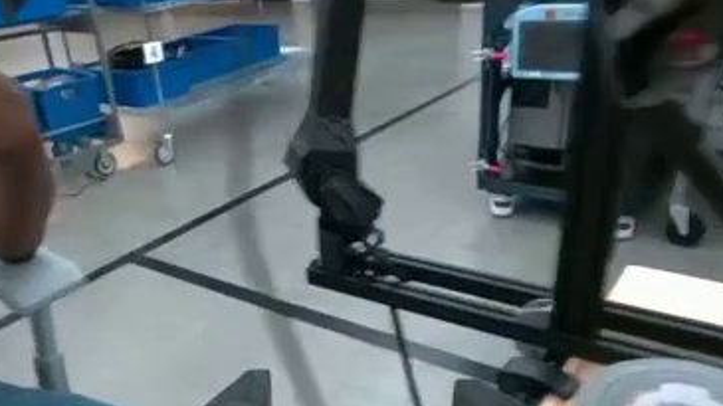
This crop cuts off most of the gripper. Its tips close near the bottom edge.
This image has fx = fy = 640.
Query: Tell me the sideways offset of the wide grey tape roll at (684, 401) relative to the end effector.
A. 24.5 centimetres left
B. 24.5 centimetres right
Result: B
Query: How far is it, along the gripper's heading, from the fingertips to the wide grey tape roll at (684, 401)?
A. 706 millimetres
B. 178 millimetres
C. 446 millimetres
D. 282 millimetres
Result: D
